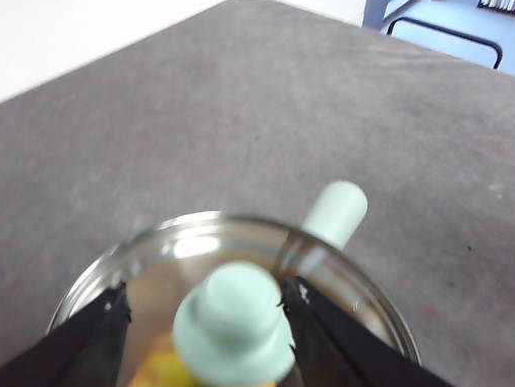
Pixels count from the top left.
- In this wrist-cam shot, is the lid at column 171, row 254 on the left or the right side of the fingers?
= left
- remaining TCP advance to the lid at column 171, row 254? In millimetres, please. Roughly is fine.
= 106
- How much should the hand move in the plane perpendicular to the gripper's axis to point right at the knob at column 231, row 326? In millimetres, please. Roughly is fine. Count right and up as positive.
= 7, -34
- How far away along the pointing direction is the knob at column 231, row 326 from the gripper fingertips? In millimetres, please. Roughly is fine.
= 31
